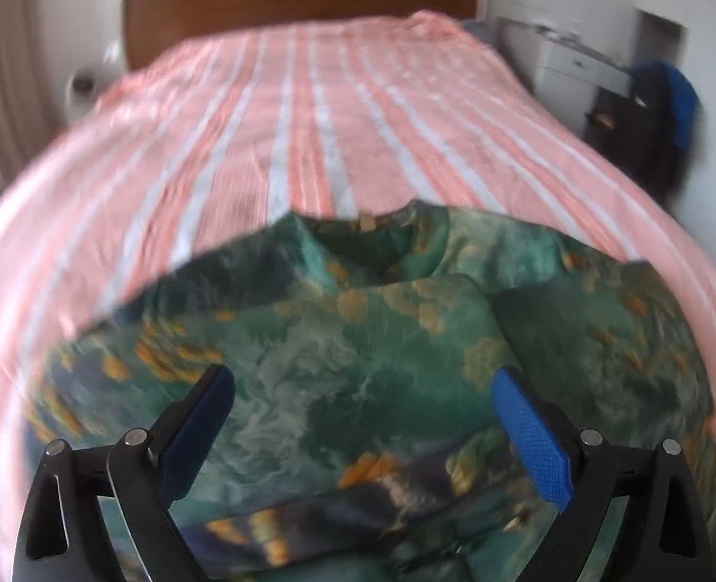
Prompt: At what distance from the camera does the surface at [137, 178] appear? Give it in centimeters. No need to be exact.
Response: Around 44 centimeters

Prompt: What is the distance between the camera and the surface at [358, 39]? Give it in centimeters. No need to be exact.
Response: Around 105 centimeters

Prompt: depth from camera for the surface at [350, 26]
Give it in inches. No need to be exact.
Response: Around 42 inches

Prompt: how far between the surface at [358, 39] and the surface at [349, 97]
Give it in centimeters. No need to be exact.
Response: Around 64 centimeters

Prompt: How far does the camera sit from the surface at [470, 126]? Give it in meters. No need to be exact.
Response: Around 0.61 meters

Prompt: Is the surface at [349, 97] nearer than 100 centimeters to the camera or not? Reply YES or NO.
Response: YES

